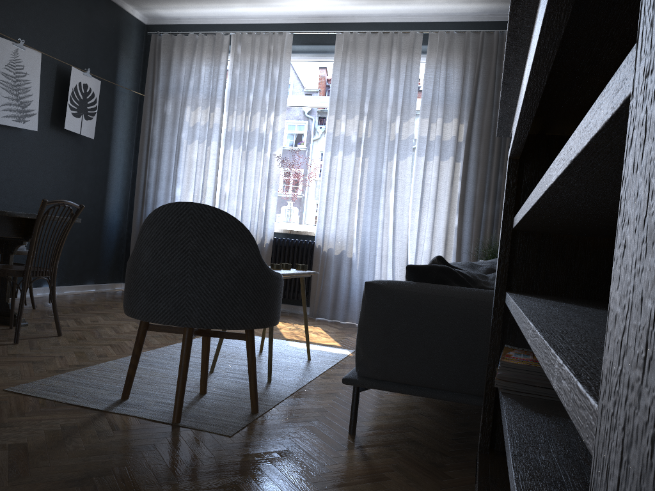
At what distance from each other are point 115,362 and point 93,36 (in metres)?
3.89

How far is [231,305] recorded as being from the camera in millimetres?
2106

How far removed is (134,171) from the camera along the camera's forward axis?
627cm

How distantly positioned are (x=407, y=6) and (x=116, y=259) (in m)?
3.95

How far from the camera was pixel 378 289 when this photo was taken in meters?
2.06

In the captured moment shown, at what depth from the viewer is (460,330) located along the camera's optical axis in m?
1.97

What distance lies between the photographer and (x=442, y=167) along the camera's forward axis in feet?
17.0

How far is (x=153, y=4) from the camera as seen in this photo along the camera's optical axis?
19.1 feet

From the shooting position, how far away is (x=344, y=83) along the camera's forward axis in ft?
17.9

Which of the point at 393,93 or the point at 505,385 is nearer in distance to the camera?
the point at 505,385

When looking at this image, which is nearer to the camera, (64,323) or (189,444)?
(189,444)

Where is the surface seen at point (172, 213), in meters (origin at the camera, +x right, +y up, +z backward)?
(-0.55, 0.15, -2.02)

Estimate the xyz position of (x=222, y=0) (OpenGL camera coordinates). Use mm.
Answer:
(-1022, 2486, -5543)

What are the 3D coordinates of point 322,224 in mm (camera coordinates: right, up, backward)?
(-47, 290, -5504)

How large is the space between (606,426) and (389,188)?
5.15 m

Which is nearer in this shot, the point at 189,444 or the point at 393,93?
the point at 189,444

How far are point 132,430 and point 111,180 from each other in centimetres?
453

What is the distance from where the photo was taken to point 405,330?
2.01 meters

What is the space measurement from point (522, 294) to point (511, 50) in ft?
2.66

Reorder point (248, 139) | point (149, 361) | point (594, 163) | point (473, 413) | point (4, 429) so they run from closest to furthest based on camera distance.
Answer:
1. point (594, 163)
2. point (4, 429)
3. point (473, 413)
4. point (149, 361)
5. point (248, 139)

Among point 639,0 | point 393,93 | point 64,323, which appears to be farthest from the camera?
point 393,93

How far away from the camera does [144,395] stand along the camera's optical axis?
7.81 ft

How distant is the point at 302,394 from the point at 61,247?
5.81 ft
